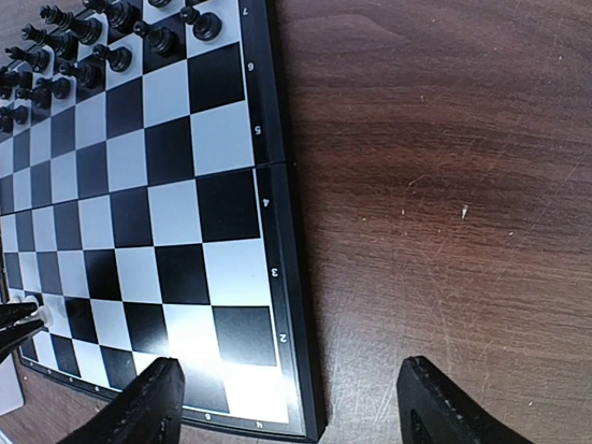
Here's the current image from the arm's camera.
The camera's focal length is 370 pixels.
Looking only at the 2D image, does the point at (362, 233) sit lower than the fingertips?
No.
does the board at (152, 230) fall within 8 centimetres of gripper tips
No.
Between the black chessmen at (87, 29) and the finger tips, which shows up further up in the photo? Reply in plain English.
The black chessmen at (87, 29) is further up in the photo.
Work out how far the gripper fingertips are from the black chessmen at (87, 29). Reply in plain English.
The distance separating the black chessmen at (87, 29) from the fingertips is 23.1 centimetres.
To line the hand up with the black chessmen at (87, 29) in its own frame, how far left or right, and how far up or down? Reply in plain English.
To line the gripper up with the black chessmen at (87, 29) in its own frame, it should move 13.2 centimetres left and 10.0 centimetres up.
